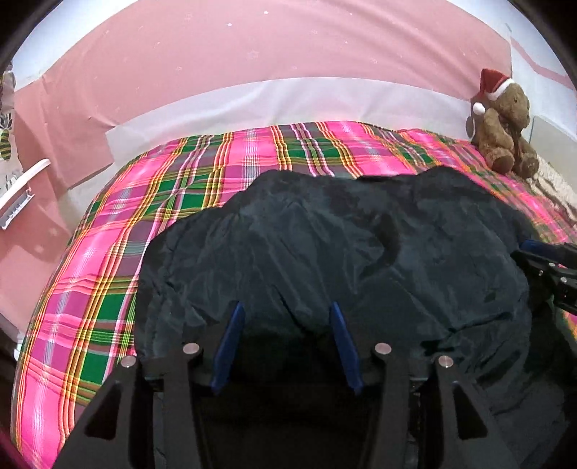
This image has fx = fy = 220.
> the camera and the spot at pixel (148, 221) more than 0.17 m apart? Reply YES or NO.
YES.
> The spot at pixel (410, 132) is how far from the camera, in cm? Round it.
59 cm.
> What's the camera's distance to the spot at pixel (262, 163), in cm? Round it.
41 cm.
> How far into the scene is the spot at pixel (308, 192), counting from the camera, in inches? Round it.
7 in.
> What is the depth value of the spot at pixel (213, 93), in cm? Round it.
51 cm.
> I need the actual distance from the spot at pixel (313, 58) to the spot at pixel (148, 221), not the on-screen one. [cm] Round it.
61 cm.
